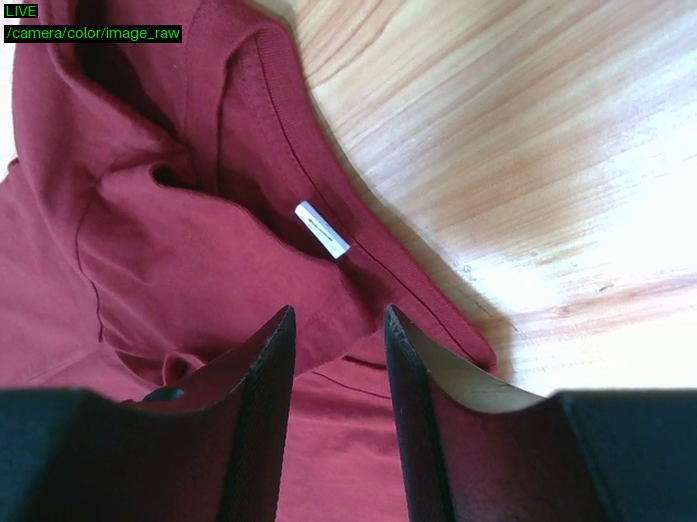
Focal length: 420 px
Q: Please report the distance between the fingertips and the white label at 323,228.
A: About 3.6 centimeters
